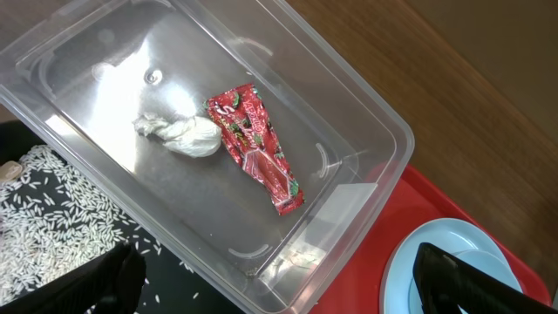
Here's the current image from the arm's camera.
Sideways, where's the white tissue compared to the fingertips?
Left by 7.7 centimeters

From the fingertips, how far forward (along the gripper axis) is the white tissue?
About 15.7 centimeters

